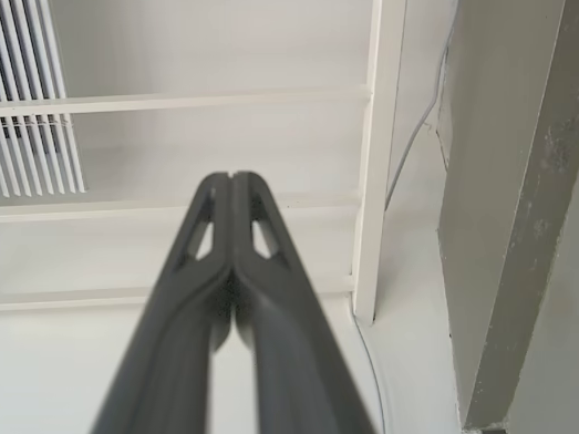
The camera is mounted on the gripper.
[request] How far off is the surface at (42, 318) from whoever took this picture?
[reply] 972 millimetres
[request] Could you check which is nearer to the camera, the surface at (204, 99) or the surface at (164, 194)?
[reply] the surface at (204, 99)
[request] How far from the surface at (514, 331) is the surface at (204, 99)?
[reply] 607 millimetres
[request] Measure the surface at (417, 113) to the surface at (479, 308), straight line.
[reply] 359 millimetres
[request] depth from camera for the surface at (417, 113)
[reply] 1045 millimetres
